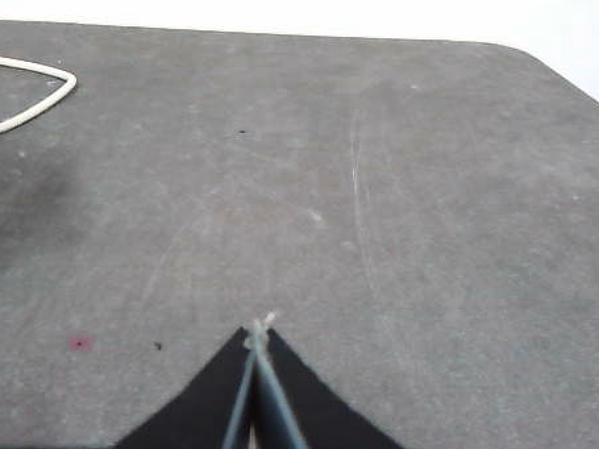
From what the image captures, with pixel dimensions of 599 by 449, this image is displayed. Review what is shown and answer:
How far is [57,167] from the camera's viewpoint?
15.82 inches

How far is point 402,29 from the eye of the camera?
2.440ft

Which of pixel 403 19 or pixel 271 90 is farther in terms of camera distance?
pixel 403 19

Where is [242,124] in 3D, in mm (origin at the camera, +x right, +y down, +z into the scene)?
(-47, -84, 495)

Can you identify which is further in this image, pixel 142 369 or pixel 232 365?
pixel 142 369

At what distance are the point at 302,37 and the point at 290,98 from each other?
195 mm

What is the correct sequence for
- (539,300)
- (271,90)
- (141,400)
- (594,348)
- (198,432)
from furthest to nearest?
(271,90) → (539,300) → (594,348) → (141,400) → (198,432)

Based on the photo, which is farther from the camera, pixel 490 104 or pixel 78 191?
pixel 490 104

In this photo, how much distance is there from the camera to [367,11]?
72.5 centimetres

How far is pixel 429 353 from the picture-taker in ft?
0.974

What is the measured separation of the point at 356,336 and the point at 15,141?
0.292 m

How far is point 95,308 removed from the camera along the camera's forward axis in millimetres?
294

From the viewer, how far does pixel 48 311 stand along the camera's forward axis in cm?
28.8

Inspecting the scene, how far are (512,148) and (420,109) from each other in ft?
0.306

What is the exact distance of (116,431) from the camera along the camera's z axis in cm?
23.8

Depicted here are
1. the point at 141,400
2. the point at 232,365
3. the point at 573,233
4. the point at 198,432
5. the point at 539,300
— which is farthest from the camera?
the point at 573,233

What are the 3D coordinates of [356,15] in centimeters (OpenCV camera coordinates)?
(6.8, -25.4, 72.5)

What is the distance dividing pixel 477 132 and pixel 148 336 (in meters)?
0.359

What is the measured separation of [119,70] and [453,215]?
35.0cm

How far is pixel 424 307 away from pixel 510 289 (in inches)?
2.27

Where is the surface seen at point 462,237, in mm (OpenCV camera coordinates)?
(104, 8, 387)

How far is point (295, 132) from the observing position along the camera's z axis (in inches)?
19.41

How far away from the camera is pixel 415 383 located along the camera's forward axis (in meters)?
0.279
